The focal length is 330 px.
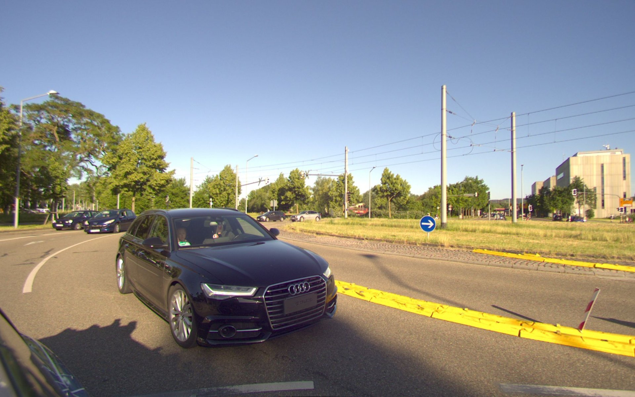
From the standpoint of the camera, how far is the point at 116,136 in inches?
1516

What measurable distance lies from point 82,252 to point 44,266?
327 centimetres

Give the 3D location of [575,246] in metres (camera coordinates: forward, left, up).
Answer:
(11.11, -8.84, -1.60)

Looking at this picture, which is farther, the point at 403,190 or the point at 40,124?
the point at 403,190

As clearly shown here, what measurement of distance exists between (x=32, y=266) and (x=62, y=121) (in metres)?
34.7

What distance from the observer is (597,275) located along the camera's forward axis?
6.98m

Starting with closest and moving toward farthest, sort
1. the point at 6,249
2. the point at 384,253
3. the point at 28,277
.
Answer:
the point at 28,277 < the point at 384,253 < the point at 6,249

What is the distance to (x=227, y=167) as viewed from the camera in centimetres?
6306

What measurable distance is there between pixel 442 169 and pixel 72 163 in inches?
1478

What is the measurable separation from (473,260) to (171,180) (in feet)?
132

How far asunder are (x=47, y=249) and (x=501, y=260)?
55.0ft

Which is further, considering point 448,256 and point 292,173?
point 292,173

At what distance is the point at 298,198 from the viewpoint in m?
61.4

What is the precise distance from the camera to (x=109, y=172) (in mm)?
39019

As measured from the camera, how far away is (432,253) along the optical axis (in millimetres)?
10027

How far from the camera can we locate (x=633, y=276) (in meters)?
6.74

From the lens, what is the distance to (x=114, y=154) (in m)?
38.3

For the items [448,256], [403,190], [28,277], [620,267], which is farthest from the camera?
[403,190]

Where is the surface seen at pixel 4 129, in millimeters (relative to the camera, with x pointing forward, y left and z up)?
(20752, 19390, 4171)

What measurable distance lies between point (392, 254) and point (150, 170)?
122 feet

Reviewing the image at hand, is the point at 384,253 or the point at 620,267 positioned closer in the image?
the point at 620,267

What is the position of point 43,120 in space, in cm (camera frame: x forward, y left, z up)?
(3622, 2950, 817)

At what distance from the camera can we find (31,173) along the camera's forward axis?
37.7 metres
